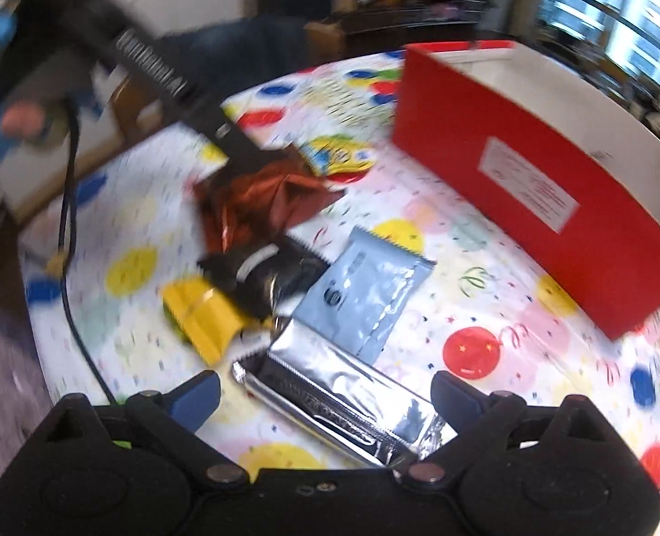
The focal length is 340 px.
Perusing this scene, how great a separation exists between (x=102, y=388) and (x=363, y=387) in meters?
0.167

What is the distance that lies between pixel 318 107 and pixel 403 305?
0.268 m

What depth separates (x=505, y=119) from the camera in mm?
203

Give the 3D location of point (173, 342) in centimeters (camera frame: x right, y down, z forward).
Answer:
(-10.0, 4.7, 20.1)

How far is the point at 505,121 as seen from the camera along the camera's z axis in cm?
20.3

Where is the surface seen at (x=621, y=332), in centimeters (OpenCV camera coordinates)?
(22.8, 4.5, 19.3)

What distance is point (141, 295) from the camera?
0.721 feet

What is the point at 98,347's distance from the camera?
19.5 cm

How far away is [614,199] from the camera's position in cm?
15.9

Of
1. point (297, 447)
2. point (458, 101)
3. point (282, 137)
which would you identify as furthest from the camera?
point (282, 137)

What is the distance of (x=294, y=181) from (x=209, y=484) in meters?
0.201

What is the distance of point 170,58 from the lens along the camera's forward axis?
10.1cm

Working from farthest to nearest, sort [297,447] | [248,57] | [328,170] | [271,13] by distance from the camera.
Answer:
[271,13] → [248,57] → [328,170] → [297,447]

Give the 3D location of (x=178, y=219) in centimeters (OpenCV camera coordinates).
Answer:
(-12.4, -4.2, 26.1)

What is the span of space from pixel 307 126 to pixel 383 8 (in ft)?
9.198

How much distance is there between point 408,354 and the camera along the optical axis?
20.2 cm

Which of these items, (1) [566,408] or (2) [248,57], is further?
(2) [248,57]

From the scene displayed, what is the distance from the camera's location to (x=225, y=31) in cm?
47.8

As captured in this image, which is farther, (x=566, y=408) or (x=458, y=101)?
(x=458, y=101)

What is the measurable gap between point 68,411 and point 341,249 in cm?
20.4

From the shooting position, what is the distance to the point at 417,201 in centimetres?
27.7

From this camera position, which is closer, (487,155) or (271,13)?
(487,155)

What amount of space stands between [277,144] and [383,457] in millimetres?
283
